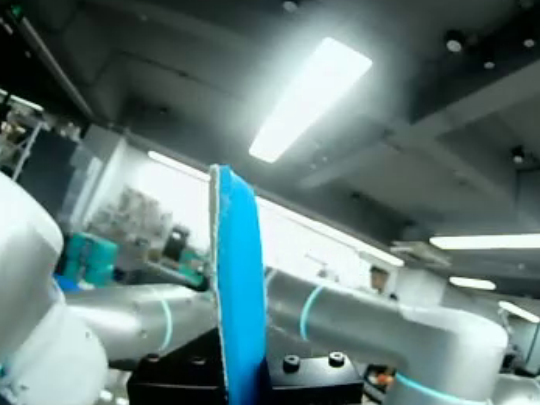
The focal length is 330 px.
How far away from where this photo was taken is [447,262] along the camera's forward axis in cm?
514.0

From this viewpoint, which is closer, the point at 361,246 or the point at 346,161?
the point at 346,161

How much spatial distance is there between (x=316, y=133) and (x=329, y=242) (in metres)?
2.029

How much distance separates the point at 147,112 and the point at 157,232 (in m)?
1.988

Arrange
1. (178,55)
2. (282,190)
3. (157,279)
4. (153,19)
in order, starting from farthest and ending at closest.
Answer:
1. (282,190)
2. (178,55)
3. (153,19)
4. (157,279)

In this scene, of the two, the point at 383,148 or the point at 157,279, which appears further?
the point at 383,148

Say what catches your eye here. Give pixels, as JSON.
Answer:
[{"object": "insole", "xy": [238, 343]}]

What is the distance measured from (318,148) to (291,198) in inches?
41.18

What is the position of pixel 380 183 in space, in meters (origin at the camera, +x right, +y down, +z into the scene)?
(1.491, -0.264, 4.264)

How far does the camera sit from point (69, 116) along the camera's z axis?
176.46 inches

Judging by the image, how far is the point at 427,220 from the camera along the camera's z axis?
4.609 meters

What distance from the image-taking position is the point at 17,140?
3660 millimetres

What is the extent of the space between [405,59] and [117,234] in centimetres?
440.3

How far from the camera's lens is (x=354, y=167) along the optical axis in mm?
3760

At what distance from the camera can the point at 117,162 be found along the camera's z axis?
500.2 centimetres

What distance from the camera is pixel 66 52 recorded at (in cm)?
321.7

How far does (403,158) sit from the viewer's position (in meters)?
3.453

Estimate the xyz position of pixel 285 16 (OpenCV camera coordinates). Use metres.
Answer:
(0.152, -1.520, 2.389)
